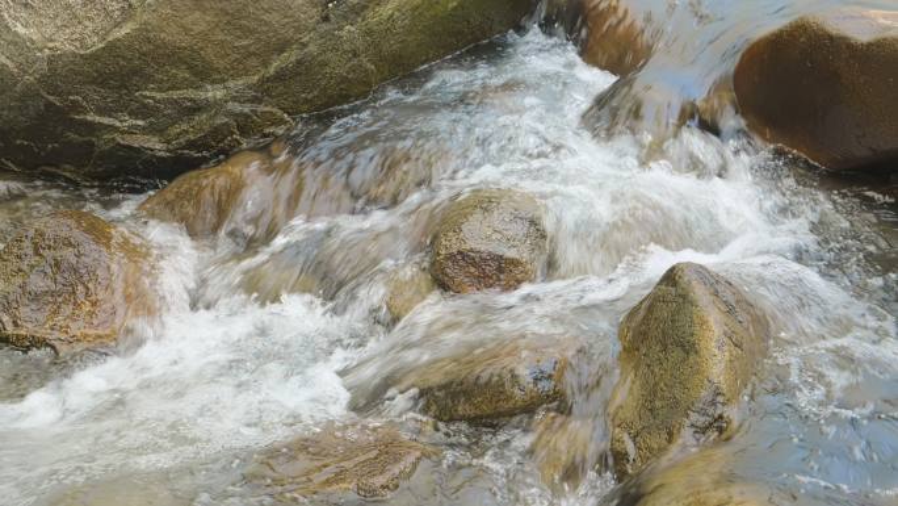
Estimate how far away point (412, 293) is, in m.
4.723
